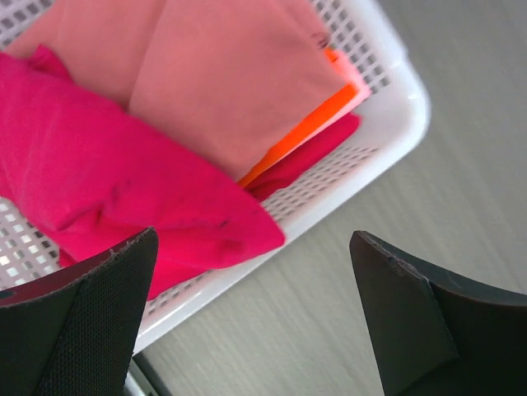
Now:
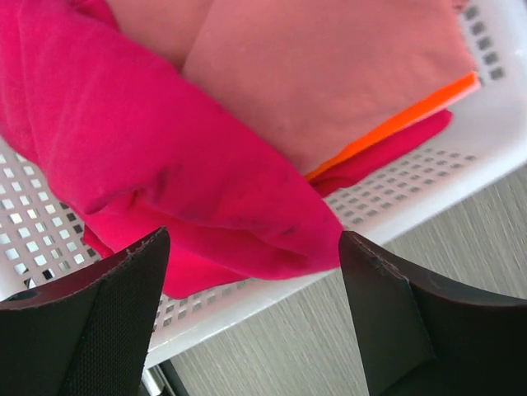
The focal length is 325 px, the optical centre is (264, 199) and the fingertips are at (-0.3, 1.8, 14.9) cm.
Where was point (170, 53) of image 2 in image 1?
[116, 94]
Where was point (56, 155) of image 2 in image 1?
[27, 187]
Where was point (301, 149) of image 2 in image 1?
[230, 159]
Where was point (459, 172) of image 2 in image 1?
[365, 162]
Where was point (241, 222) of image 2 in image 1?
[184, 222]
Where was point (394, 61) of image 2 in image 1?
[285, 83]
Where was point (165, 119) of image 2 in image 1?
[117, 148]
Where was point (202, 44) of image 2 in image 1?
[141, 85]
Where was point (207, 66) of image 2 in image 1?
[147, 102]
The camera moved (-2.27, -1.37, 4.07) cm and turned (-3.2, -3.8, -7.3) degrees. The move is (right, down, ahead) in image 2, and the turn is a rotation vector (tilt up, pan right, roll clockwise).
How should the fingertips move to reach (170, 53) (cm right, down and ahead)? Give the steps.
Same point in image 1: (116, 94)
Lens distortion: small
Without the rotation = (116, 94) rotated by (3.2, 3.8, 7.3) degrees = (154, 60)
Parallax in x = 154 - 170 = -16 px
Pixels from centre = 154 - 264 = -110 px
Depth = (focal length × move right - pixels from centre × move ahead) / parallax = (325 × (-2.27) - (-110) × 4.07) / (-16) = (-737.75 - (-447.7)) / (-16) = -290.05 / (-16) = 18.1 cm
Right of the camera = (x - centre x) × depth / focal length = (170 - 264) × 18.1 / 325 = -5.2 cm
Down from the camera = (y - centre y) × depth / focal length = (53 - 199) × 18.1 / 325 = -8.1 cm
From the fingertips = (right, down, depth) - fingertips = (-5.2, -8.1, 18.1) - (-0.3, 1.8, 14.9) = (-4.9, -9.9, 3.2) cm
Would the fingertips close on that exact spot? no
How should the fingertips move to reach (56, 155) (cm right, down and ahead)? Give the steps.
Same point in image 1: (27, 187)
Lens distortion: small
Without the rotation = (27, 187) rotated by (3.2, 3.8, 7.3) degrees = (62, 142)
Parallax in y = 142 - 155 = -13 px
Pixels from centre = 142 - 199 = -57 px
Depth = (focal length × move down - pixels from centre × move ahead) / parallax = (325 × (-1.37) - (-57) × 4.07) / (-13) = (-445.25 - (-231.99)) / (-13) = -213.26 / (-13) = 16.4 cm
Right of the camera = (x - centre x) × depth / focal length = (56 - 264) × 16.4 / 325 = -10.5 cm
Down from the camera = (y - centre y) × depth / focal length = (155 - 199) × 16.4 / 325 = -2.2 cm
From the fingertips = (right, down, depth) - fingertips = (-10.5, -2.2, 16.4) - (-0.3, 1.8, 14.9) = (-10.2, -4.0, 1.5) cm
Would the fingertips close on that exact spot? no
